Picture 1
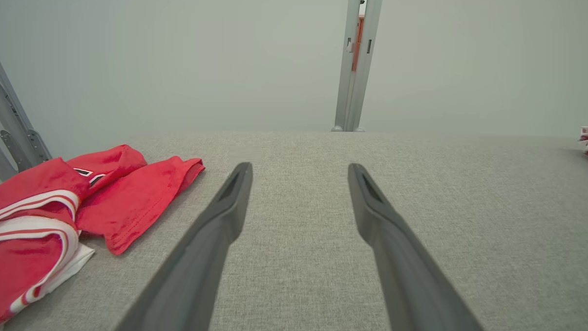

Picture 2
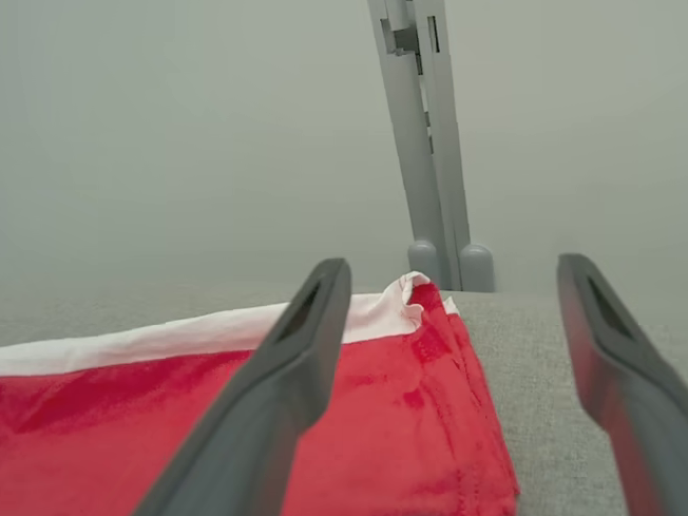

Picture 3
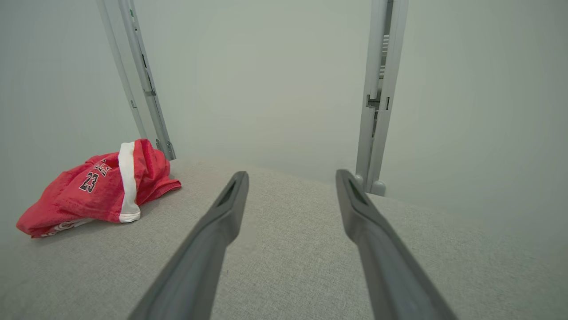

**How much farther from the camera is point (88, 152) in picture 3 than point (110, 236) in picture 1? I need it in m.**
0.665

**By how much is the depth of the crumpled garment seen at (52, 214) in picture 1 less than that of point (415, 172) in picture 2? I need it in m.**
0.391

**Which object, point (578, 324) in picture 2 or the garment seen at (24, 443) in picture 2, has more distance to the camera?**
garment seen at (24, 443) in picture 2

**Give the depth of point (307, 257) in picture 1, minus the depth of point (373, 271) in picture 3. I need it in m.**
0.149

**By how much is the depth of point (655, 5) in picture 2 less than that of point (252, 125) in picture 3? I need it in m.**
0.466

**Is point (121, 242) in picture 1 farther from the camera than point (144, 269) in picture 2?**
no

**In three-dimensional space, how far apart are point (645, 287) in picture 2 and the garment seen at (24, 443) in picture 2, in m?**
0.556

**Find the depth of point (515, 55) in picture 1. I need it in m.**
0.646

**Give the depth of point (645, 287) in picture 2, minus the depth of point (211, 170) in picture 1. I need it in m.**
0.217

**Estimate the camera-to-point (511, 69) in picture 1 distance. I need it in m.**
0.667

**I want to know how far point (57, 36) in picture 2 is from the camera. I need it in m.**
0.709

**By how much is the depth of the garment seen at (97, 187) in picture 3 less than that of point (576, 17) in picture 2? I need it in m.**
0.089

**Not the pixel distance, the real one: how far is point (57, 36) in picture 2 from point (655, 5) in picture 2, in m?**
0.702

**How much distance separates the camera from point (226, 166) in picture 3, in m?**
0.560

